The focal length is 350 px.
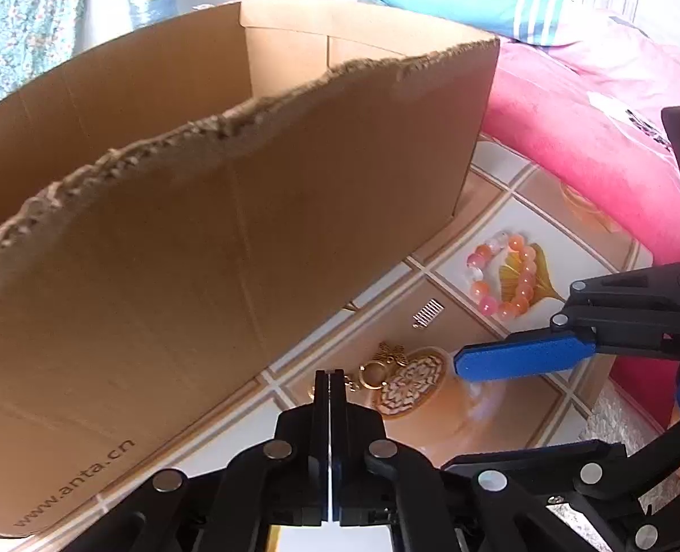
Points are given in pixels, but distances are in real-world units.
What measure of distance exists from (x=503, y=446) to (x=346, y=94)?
0.14 m

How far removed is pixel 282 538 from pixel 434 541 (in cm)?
7.9

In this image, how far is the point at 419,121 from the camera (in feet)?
0.36

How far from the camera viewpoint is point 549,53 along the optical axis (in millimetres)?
447

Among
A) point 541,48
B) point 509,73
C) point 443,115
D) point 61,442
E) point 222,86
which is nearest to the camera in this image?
point 61,442

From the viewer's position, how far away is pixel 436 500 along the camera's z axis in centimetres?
5.9

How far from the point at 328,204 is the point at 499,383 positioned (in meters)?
0.11

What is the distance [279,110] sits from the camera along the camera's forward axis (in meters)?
0.07

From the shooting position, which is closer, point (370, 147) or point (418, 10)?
point (370, 147)

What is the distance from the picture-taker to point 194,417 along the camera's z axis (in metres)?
0.12

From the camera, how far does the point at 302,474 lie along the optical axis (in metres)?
0.07

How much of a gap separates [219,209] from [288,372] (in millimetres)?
90

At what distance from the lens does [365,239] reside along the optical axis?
0.449 feet

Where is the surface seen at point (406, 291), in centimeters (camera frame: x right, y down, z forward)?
(3.3, 0.8, 17.3)

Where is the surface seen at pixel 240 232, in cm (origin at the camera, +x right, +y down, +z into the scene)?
(-2.5, -1.1, 8.4)

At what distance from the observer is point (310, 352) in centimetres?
15.0

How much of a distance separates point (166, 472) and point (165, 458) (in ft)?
0.22

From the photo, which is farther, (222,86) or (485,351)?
(222,86)

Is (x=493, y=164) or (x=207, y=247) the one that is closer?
(x=207, y=247)

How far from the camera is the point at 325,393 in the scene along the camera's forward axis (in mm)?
101

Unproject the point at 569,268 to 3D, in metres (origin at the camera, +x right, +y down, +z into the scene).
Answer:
(0.140, -0.006, 0.181)

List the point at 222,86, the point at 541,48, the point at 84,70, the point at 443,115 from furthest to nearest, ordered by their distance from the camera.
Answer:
the point at 541,48, the point at 222,86, the point at 84,70, the point at 443,115

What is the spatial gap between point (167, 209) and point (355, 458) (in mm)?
72
